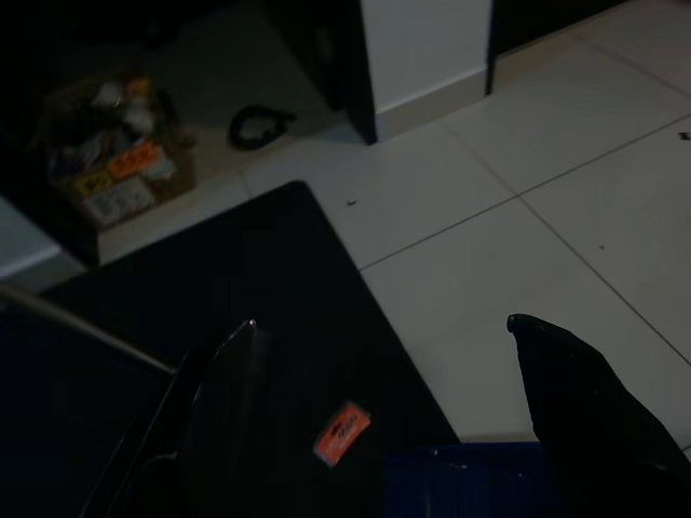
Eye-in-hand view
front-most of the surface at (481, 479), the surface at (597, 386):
The surface at (597, 386)
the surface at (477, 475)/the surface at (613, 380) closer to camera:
The surface at (613, 380)
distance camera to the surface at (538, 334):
9.6 centimetres
